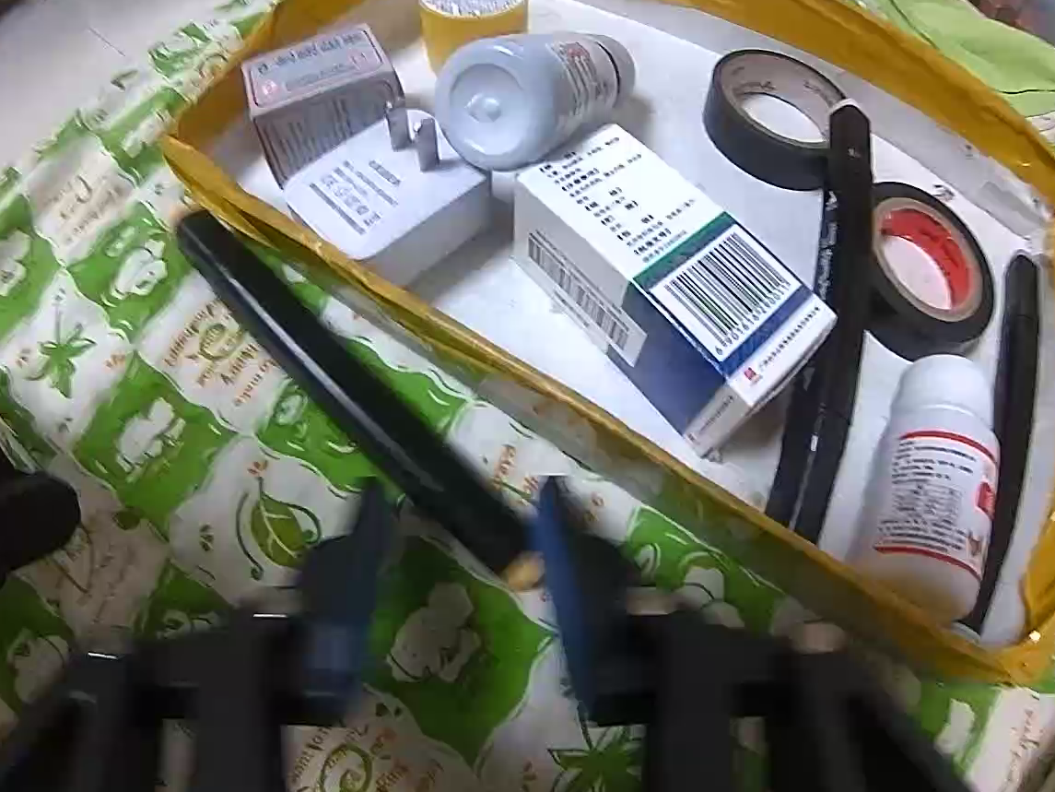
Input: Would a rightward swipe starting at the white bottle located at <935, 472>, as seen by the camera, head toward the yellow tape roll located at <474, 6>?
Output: no
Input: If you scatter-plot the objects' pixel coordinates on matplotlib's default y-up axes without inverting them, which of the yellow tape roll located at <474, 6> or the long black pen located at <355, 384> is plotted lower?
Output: the yellow tape roll
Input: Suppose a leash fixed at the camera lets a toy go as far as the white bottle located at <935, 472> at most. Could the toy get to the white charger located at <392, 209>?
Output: no
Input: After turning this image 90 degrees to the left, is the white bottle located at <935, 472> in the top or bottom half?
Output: top
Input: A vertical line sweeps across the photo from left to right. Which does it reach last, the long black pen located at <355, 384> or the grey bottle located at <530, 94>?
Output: the grey bottle
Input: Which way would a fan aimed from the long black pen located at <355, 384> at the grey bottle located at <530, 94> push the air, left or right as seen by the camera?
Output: right
